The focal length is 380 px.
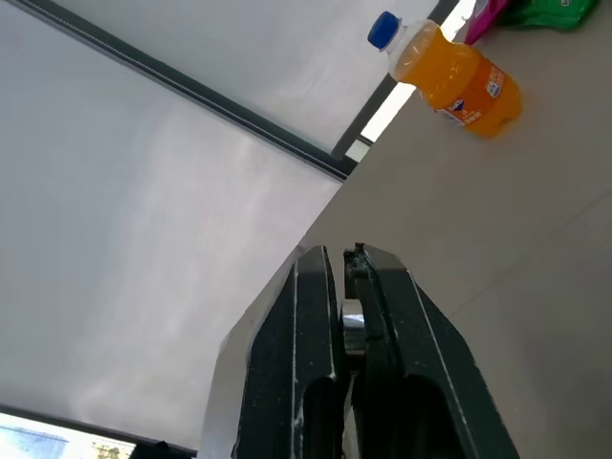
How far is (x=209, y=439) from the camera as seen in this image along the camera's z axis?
70.6 centimetres

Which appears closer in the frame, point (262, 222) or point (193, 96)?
point (193, 96)

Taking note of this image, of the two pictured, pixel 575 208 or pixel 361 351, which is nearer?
pixel 361 351

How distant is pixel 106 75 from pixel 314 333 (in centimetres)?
79.7

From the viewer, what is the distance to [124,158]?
808 mm

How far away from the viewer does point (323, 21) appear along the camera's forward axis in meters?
0.656

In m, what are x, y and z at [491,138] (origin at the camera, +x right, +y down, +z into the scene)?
(0.191, -0.092, 0.377)

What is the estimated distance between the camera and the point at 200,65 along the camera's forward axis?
0.716m

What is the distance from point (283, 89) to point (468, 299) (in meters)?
0.576

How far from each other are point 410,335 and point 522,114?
369 millimetres

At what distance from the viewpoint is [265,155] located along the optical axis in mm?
830

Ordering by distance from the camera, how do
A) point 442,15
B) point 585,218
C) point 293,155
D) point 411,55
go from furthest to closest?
point 293,155 → point 442,15 → point 411,55 → point 585,218

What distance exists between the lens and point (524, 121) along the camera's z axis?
345 mm

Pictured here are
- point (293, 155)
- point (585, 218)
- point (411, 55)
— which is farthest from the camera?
point (293, 155)

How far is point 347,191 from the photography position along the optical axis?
634 millimetres

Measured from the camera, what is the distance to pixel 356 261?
0.280 ft

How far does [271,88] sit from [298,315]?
744 mm

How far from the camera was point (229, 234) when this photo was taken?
955mm

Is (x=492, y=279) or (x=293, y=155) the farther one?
(x=293, y=155)

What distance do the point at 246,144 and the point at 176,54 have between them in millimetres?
216

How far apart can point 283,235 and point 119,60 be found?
51.5 centimetres

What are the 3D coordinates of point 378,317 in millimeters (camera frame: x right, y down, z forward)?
(14, 16, 68)

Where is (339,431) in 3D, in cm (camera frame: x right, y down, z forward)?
(0.6, 3.1, 5.8)
